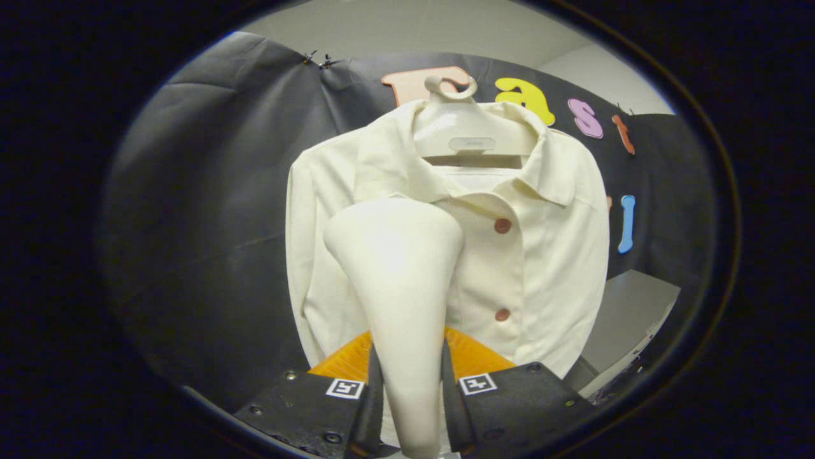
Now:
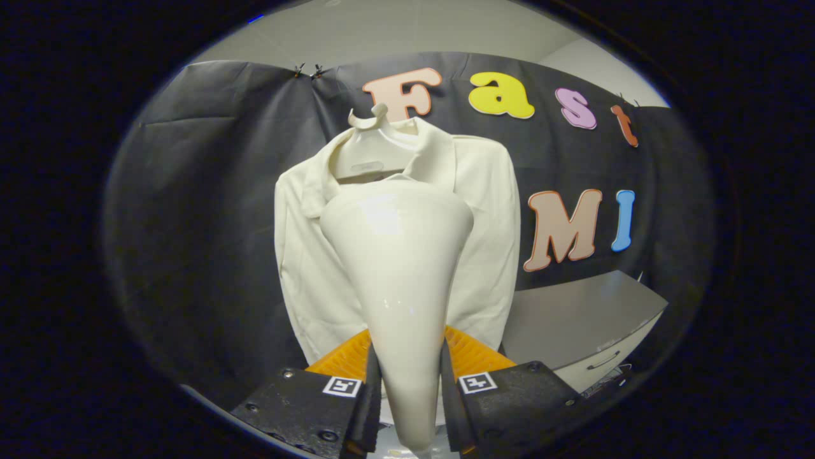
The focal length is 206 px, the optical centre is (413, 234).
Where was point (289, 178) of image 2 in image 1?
[324, 154]
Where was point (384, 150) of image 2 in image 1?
[489, 127]
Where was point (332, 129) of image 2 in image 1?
[340, 122]
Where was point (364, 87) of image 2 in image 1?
[384, 79]
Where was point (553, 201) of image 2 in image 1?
hidden
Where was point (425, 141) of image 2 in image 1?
[543, 127]
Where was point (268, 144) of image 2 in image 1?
[268, 128]
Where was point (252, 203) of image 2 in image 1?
[243, 201]
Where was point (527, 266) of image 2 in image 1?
hidden
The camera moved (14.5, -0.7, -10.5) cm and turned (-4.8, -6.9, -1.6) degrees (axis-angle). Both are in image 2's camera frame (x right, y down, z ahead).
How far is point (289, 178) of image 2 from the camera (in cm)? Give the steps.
In image 1: (324, 154)
Lens distortion: too large to triangulate
Depth ≈ 29.8 cm
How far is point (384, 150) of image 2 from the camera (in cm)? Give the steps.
In image 1: (489, 127)
Lens distortion: too large to triangulate
Depth ≈ 25.6 cm
